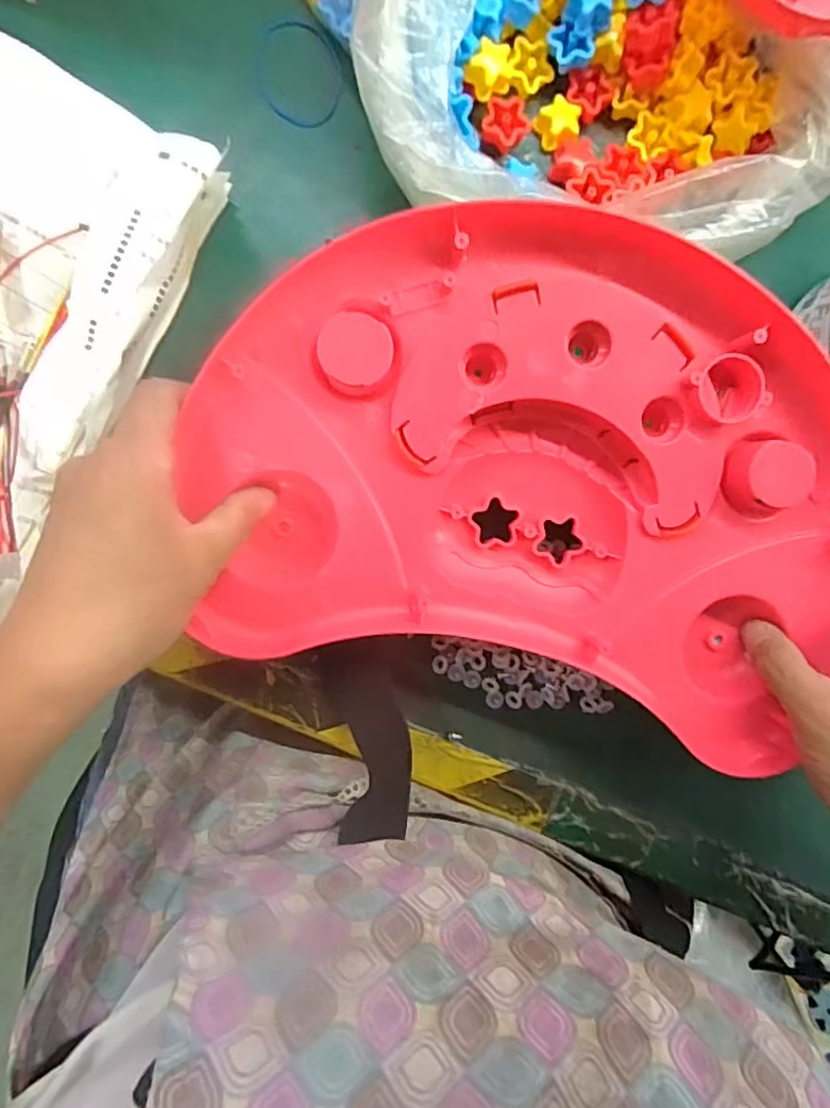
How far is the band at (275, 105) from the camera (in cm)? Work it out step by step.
Edge pixels: (301, 20), (301, 129)
True size ≈ 6.0 cm
Apparent size = 129 − 20 = 109 px
Focal length ≈ 610 px
Distance = focal length × true size / apparent size = 610 × 6.0 / 109 = 33.6 cm
